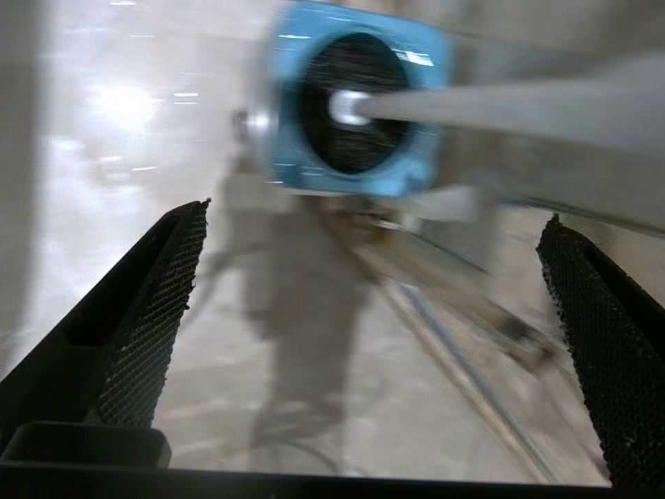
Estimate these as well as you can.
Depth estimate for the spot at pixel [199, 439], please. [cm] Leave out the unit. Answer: 47.5
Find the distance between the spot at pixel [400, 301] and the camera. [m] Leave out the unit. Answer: 0.477
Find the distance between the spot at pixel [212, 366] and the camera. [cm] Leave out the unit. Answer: 46.1
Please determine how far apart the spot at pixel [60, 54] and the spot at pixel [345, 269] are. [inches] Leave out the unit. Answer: 12.4
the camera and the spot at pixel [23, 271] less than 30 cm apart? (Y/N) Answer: N.
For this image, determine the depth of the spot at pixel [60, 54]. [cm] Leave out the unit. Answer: 35.4
